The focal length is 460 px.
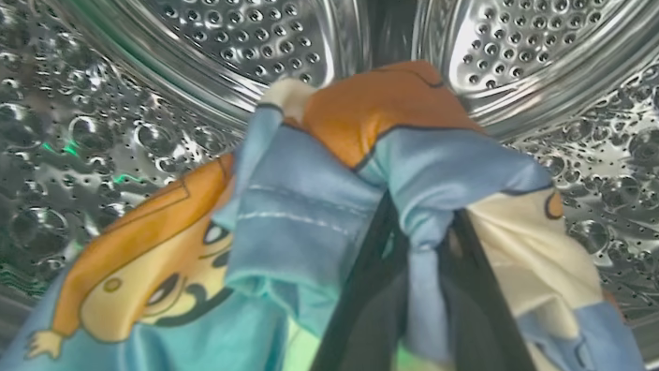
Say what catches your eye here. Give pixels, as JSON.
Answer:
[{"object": "light blue garment", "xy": [301, 212]}]

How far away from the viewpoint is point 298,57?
35.4 cm

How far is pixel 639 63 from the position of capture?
0.314 m

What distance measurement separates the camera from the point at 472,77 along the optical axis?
371 mm

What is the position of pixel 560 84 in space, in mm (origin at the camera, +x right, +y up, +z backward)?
(192, 84, -358)

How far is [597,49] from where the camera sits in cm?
34.1

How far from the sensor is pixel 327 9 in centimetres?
32.5

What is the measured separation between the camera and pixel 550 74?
1.175 feet

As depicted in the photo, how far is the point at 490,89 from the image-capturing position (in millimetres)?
377

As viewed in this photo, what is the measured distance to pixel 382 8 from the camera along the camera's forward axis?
318mm
